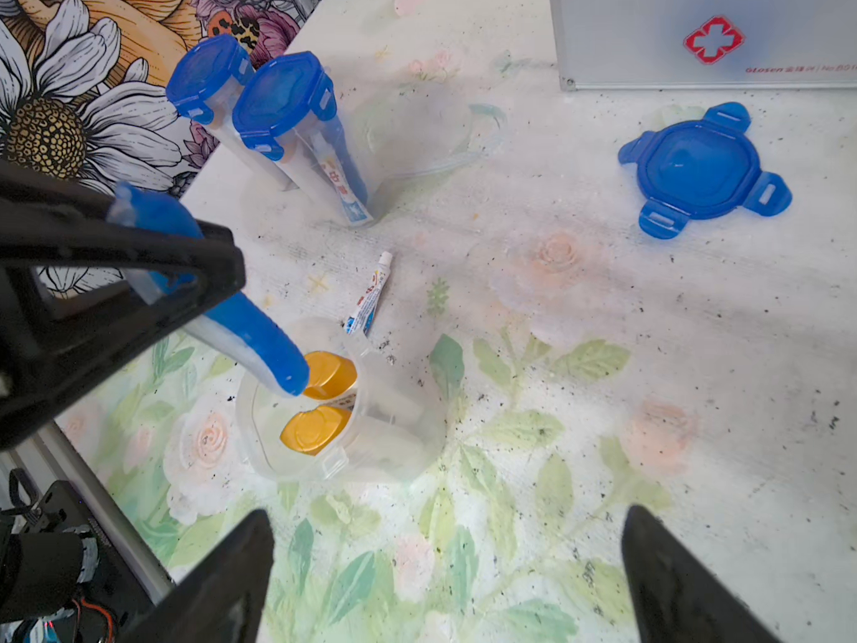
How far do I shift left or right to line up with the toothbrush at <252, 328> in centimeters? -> left: 7.9 cm
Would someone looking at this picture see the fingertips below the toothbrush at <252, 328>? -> yes
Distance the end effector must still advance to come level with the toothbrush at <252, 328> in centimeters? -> 8.2 cm
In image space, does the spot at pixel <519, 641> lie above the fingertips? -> no
